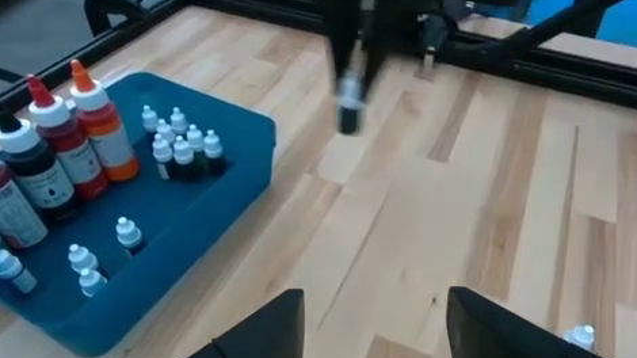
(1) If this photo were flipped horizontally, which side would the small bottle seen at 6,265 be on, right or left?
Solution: right
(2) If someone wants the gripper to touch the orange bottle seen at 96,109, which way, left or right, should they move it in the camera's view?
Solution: left
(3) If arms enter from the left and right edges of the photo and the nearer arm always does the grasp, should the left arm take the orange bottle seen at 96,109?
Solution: yes
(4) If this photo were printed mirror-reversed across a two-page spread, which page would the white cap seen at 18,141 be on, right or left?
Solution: right
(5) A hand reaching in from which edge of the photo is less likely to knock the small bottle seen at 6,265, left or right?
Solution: right
